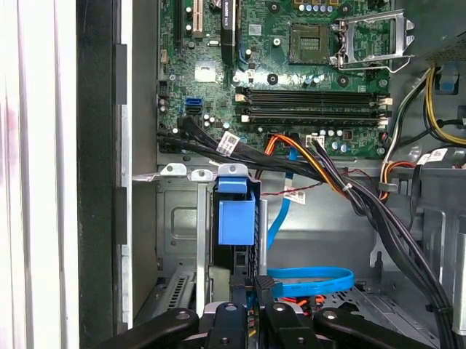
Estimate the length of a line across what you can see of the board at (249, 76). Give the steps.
Real size ≈ 24.5 cm
Opposite edges: (159, 74), (389, 80)
Apparent size = √((389 - 159)² + (80 - 74)²) = 230 px
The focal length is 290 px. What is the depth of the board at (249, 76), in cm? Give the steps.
Distance from the camera = focal length · real size / apparent size = 290 · 24.5 / 230 = 30.9 cm
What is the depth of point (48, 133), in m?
0.323
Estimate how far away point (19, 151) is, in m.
0.324
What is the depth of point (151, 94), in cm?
27.4
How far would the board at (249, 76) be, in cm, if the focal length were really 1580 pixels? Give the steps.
Distance from the camera = focal length · real size / apparent size = 1580 · 24.5 / 230 = 168.3 cm
